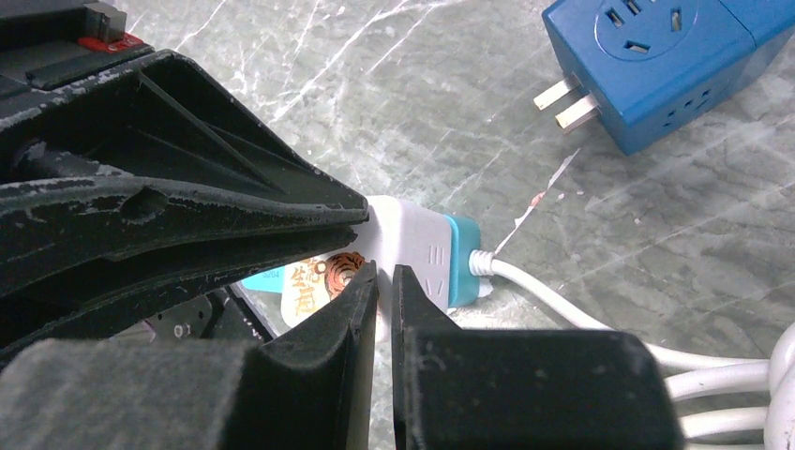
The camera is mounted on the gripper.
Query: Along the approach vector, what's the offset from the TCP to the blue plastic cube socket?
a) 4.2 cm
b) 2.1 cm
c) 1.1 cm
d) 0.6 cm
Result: a
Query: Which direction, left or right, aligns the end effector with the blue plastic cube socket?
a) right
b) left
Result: a
